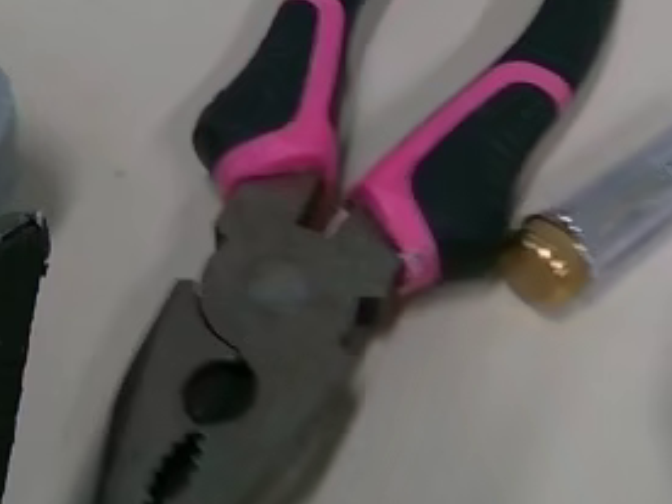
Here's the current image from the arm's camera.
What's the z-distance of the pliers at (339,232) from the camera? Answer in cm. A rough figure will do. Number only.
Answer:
14
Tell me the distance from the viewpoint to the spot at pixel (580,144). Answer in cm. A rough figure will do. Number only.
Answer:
16
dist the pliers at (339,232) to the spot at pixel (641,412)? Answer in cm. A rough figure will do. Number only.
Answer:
5
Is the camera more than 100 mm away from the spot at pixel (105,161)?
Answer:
Yes.
